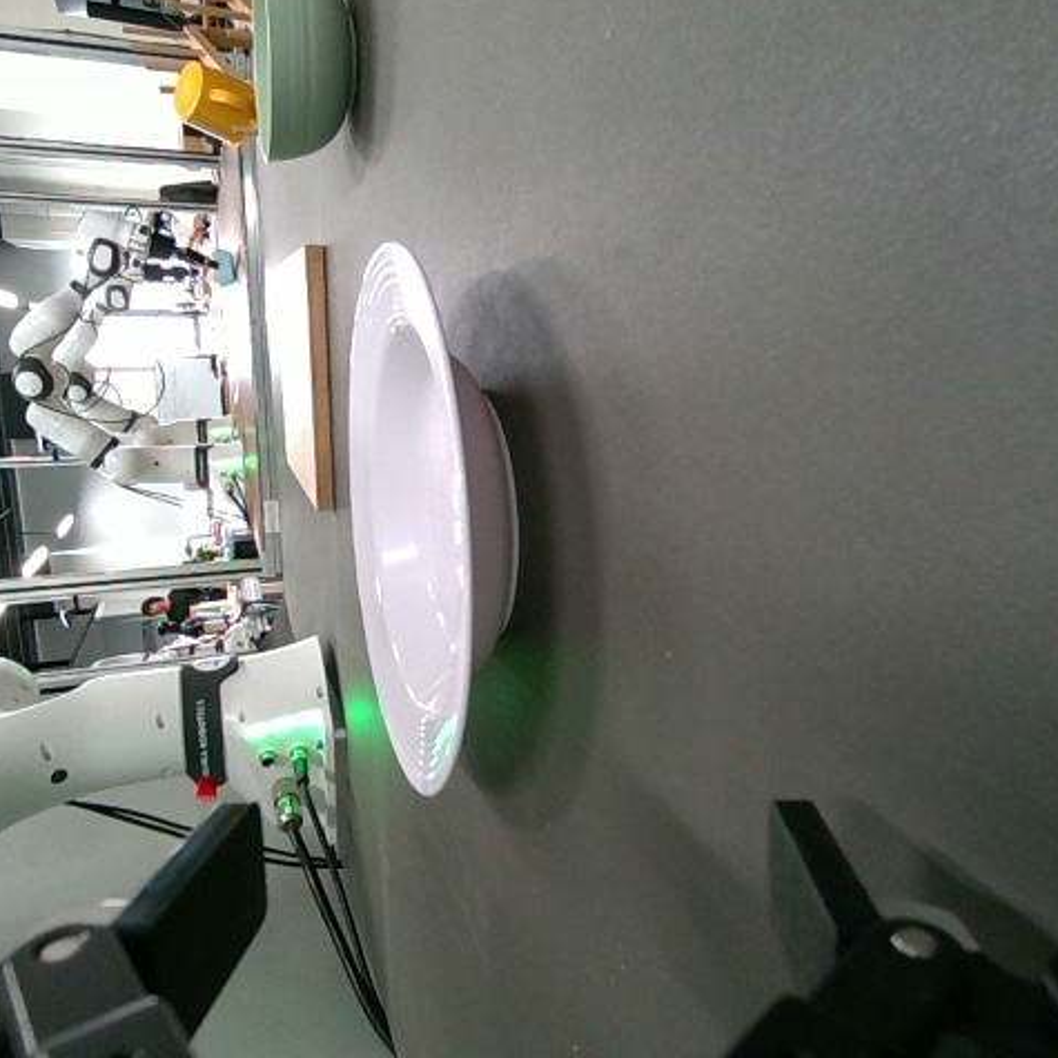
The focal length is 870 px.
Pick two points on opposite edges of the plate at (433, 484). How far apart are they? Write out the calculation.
Real span ≈ 16.8 cm
Opposite edges: (412, 257), (454, 761)
Span in pixels = √((454 - 412)² + (761 - 257)²) = 506 px
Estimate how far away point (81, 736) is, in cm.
78.6
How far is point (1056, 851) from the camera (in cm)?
11.8
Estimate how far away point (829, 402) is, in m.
0.156
